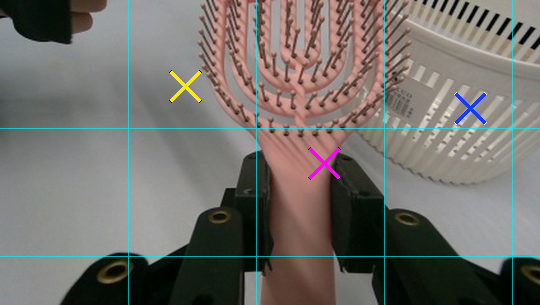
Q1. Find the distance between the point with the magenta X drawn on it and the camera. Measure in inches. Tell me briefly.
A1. 3.2 in or so.

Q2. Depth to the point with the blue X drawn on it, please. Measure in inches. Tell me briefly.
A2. Depth: 5.9 in.

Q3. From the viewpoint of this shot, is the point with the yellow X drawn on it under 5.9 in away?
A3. No.

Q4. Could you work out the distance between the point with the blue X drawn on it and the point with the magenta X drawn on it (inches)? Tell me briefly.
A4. roughly 4.7 in

